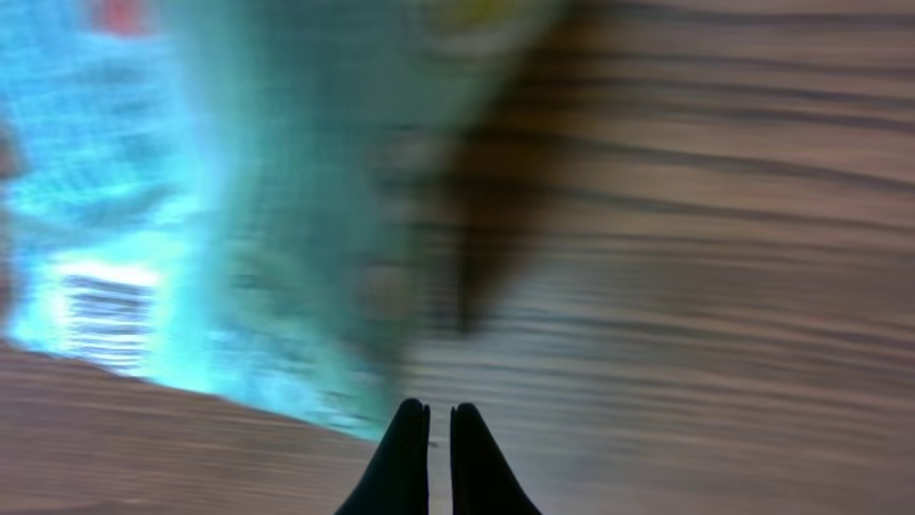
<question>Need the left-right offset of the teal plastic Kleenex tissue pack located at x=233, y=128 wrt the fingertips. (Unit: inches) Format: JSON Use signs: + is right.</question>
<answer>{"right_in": -1.6}</answer>
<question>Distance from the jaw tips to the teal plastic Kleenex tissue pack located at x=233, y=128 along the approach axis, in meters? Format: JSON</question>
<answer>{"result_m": 0.016}</answer>
